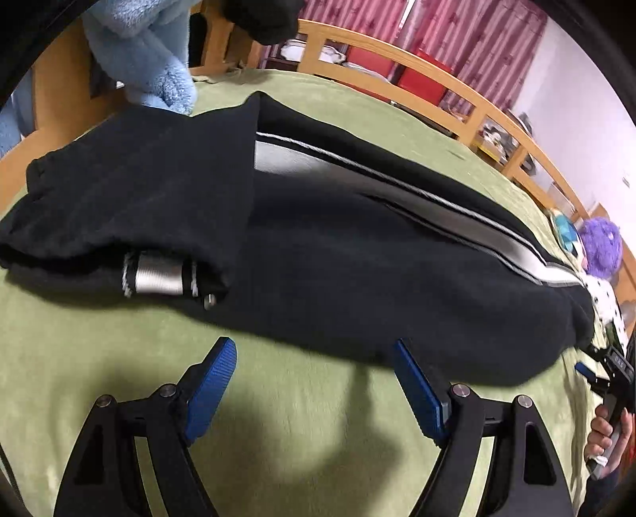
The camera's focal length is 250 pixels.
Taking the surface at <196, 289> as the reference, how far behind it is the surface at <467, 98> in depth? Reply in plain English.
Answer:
Close to 47.2 centimeters.
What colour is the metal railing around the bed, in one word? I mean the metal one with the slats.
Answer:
Wooden
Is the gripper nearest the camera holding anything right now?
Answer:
No, its blue-tipped jaws are open and empty.
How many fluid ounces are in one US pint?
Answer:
16 fluid ounces
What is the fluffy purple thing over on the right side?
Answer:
It looks like a fuzzy purple plush toy or cushion.
